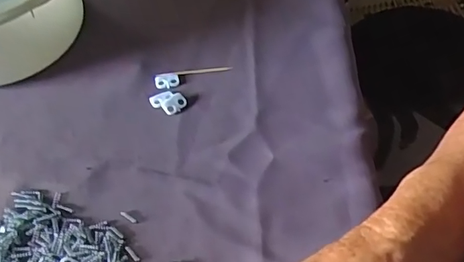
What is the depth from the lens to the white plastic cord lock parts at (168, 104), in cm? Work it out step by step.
Edges: (149, 102), (187, 102)
Actual span across the view ≈ 2.9 cm
Span in the image = 187 - 149 = 38 px
Focal length ≈ 480 px
Distance = focal length * actual span / span in the image = 480 * 2.9 / 38 = 36.6 cm
